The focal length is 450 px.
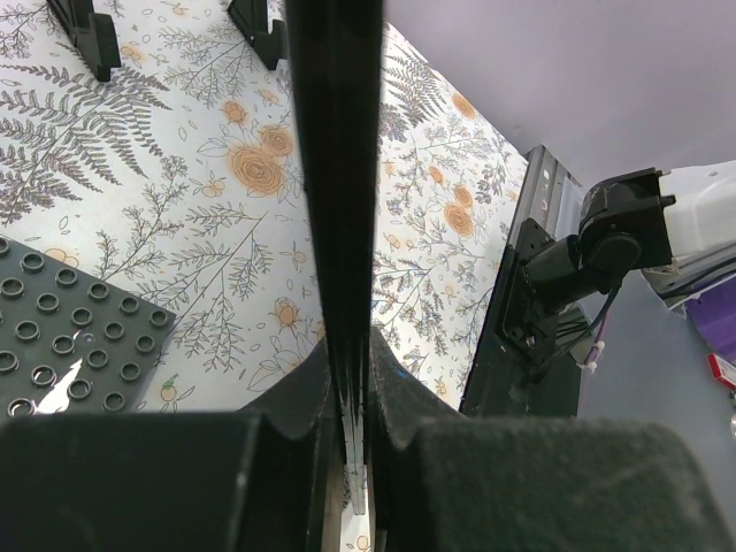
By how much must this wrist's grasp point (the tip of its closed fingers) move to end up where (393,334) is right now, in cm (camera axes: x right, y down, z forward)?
(2.8, 2.3, 19.7)

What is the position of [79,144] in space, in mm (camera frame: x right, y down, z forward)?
(-170, -83, 272)

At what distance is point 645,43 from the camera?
1.790ft

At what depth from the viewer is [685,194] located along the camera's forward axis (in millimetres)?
355

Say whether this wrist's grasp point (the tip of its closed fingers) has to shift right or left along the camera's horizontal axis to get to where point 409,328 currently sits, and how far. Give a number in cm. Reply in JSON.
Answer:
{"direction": "right", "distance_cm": 4.2}

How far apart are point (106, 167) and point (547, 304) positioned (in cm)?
40.9

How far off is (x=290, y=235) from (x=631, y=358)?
1.521 ft

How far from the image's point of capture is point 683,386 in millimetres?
596

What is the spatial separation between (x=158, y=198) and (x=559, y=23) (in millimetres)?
544

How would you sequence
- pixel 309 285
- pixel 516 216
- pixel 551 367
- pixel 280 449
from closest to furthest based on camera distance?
pixel 280 449 → pixel 309 285 → pixel 551 367 → pixel 516 216

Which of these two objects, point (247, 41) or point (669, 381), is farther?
point (669, 381)

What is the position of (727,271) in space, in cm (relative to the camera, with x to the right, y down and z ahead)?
(53.6, -1.2, 64.8)

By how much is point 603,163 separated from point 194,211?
61.2cm

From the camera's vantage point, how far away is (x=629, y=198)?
381 mm

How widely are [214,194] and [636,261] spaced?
1.142 feet

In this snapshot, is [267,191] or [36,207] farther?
[267,191]

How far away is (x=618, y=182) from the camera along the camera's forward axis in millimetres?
405

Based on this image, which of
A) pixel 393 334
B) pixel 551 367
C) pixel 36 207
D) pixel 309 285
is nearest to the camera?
pixel 36 207

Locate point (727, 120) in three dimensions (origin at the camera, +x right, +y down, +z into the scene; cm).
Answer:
(47.2, -20.5, 57.1)

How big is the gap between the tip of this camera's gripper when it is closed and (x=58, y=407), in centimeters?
15.0

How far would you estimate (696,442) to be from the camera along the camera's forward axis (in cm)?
54.7

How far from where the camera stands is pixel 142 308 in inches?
9.45

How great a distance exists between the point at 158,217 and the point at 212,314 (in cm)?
7.0

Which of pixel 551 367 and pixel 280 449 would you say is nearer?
pixel 280 449

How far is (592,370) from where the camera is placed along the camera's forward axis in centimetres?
48.3

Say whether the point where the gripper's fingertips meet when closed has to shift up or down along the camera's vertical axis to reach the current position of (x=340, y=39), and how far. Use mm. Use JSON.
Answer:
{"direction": "up", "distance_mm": 38}

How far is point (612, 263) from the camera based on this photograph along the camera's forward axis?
391mm
